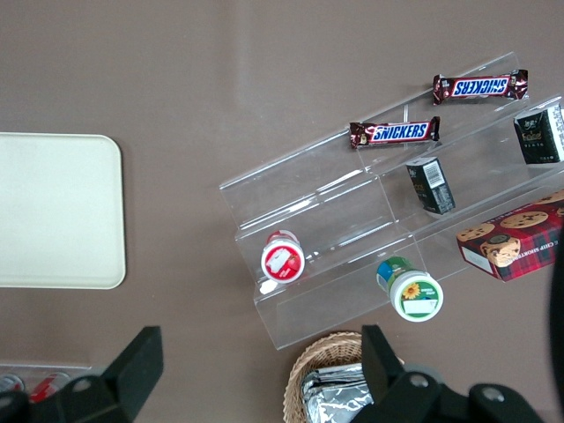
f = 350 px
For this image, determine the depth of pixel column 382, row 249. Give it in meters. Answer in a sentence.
Pixel column 382, row 249 sits 0.523m from the camera.
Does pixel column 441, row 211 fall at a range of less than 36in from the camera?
yes
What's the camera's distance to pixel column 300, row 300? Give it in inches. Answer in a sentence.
Pixel column 300, row 300 is at a depth of 20.8in.
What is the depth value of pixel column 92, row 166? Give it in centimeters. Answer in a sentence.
From the viewpoint of this photo, pixel column 92, row 166 is 56.4cm away.
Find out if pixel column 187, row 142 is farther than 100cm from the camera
no
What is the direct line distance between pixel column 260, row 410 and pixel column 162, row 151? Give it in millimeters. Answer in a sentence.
The distance from pixel column 260, row 410 to pixel column 162, row 151 is 476mm.
